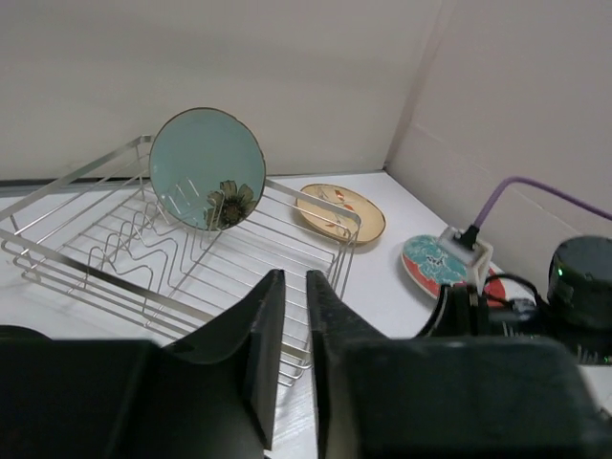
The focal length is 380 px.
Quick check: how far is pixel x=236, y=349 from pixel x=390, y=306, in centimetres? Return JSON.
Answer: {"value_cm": 59.5}
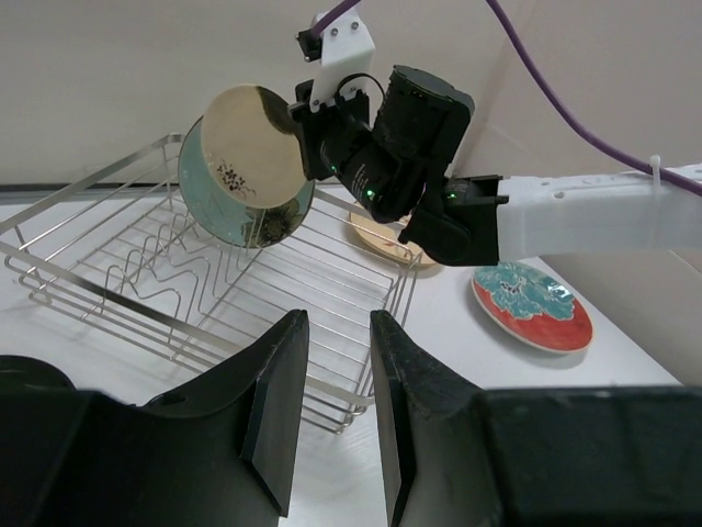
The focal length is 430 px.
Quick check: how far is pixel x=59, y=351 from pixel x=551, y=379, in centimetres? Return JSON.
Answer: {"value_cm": 62.2}
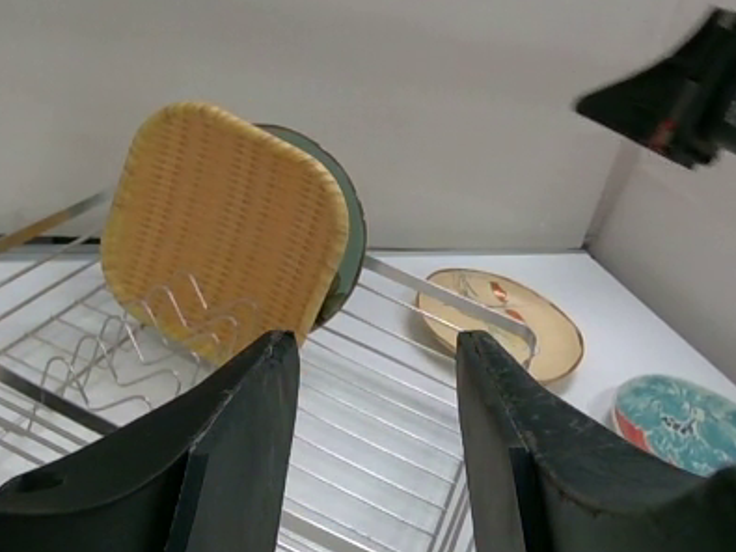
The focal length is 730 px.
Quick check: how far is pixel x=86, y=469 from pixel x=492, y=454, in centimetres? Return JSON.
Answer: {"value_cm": 4.7}
